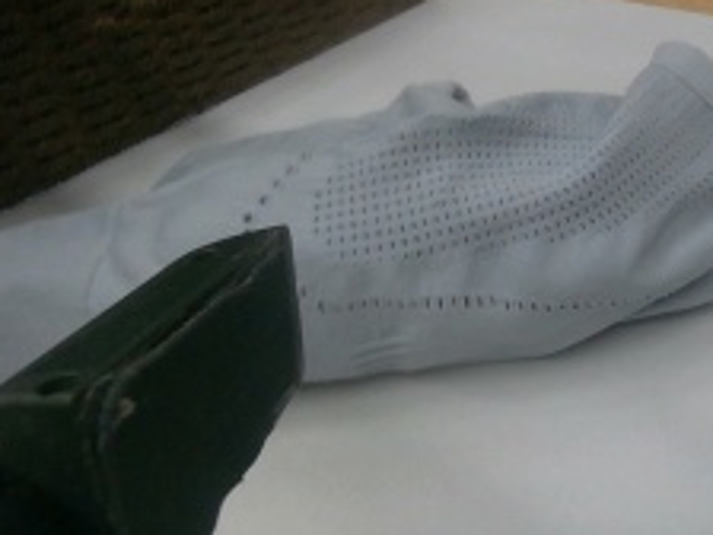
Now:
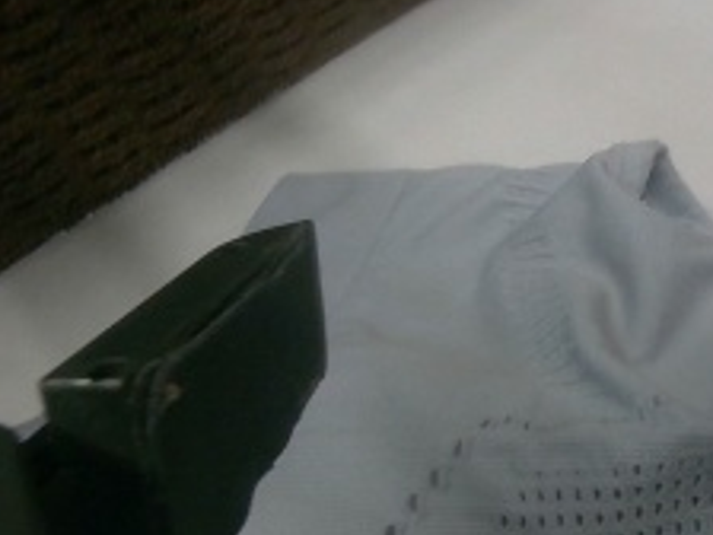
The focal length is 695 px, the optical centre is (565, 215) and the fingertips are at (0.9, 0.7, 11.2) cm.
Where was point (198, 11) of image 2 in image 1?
[129, 44]
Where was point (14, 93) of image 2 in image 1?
out of view
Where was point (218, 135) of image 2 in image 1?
[138, 145]
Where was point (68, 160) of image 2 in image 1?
[18, 147]
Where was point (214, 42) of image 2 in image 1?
[139, 69]
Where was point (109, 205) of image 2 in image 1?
[45, 191]
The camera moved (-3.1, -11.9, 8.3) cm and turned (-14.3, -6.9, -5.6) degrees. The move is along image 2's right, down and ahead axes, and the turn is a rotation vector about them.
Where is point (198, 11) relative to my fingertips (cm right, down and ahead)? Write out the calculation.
Match in image 1: (129, 44)
Lens distortion: small
With the camera's turn undone = (129, 44) rotated by (14.3, 6.9, 5.6) degrees = (228, -178)
Shift in y = -178 − 11 = -189 px
Pixels from centre = -178 − 215 = -393 px
Depth = (focal length × move down − pixels from centre × move ahead) ÷ shift = (695 × (-11.9) − (-393) × 8.3) ÷ (-189) = (-8270.5 − (-3261.9)) ÷ (-189) = -5008.6 ÷ (-189) = 26.5 cm
Right of the camera ≈ -14.1 cm
Down from the camera ≈ -7.9 cm
From the fingertips = (right, down, depth) − fingertips = (-14.1, -7.9, 26.5) − (0.9, 0.7, 11.2) = (-15.0, -8.6, 15.3) cm
Between the fingers? no
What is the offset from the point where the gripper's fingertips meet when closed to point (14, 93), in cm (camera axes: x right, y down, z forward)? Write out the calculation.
Match in image 1: out of view, so can't triangulate
Estimated depth ≈ 22.9 cm
Right of the camera ≈ -18.4 cm
Down from the camera ≈ -4.1 cm
From the fingertips = (right, down, depth) − fingertips = (-18.4, -4.1, 22.9) − (0.9, 0.7, 11.2) = (-19.3, -4.8, 11.7) cm
Between the fingers? no
